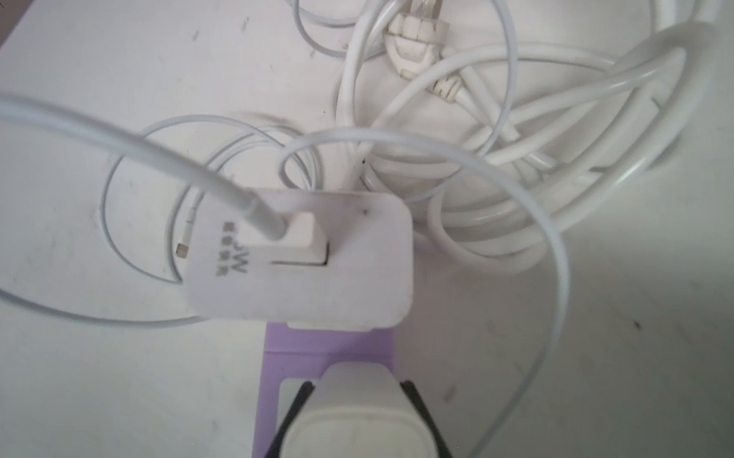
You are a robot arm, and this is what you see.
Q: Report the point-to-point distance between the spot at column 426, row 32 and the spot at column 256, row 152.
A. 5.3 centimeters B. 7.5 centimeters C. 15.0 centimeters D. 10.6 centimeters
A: D
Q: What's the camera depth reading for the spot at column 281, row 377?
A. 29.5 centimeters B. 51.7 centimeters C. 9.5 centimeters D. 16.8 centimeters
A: C
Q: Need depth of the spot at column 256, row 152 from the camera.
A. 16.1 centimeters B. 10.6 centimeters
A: A
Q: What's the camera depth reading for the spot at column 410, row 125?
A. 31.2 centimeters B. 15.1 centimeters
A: B
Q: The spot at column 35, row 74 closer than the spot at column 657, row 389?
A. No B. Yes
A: A
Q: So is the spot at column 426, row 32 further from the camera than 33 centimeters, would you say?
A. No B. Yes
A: A
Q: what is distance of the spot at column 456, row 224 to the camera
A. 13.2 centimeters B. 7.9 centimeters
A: A
